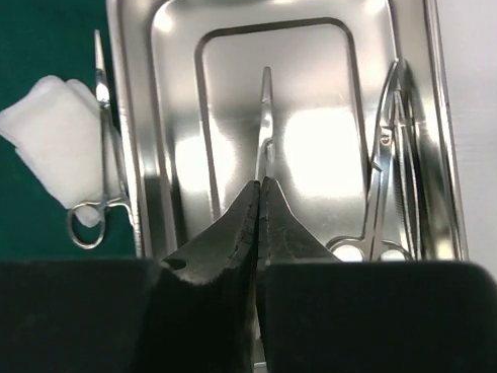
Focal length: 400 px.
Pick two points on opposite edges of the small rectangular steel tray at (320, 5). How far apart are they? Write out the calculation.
True size ~ 16.6 cm
Edge pixels: (121, 122), (444, 85)
Size in pixels = sqrt((444 - 121)**2 + (122 - 85)**2) = 325 px
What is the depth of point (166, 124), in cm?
23.6
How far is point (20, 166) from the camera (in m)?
0.239
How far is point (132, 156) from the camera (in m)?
0.194
